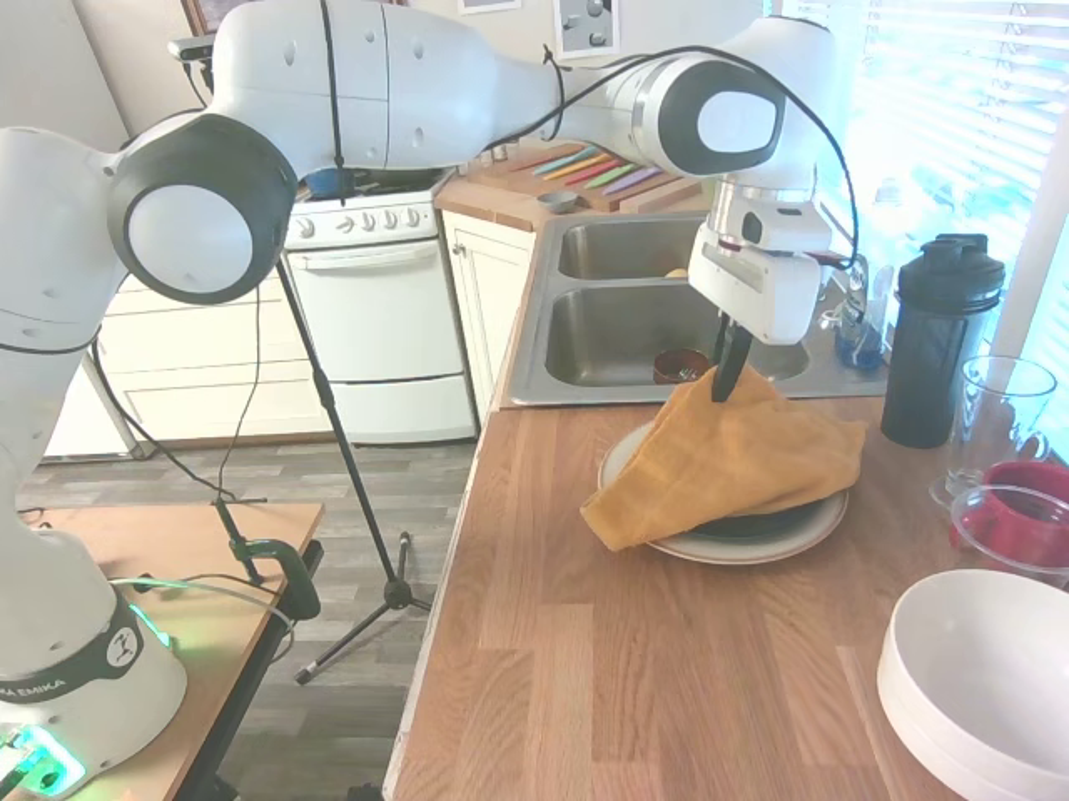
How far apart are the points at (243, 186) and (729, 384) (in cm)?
48.9
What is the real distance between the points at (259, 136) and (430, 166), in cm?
12.0
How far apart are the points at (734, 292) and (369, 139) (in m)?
0.36
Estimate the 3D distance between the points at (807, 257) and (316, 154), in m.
0.40
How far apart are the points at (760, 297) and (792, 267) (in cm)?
4.0
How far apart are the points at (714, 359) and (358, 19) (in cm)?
45.2
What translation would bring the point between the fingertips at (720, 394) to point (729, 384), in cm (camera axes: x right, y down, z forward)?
0.4, -1.0, -1.6
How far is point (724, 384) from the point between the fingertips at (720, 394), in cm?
2.0
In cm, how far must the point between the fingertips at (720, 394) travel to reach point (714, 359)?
4.0
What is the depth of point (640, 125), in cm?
53.9
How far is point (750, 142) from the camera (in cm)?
51.7
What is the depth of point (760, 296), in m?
0.57
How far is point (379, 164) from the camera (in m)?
0.47
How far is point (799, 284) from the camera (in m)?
0.54
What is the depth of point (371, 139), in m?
0.44
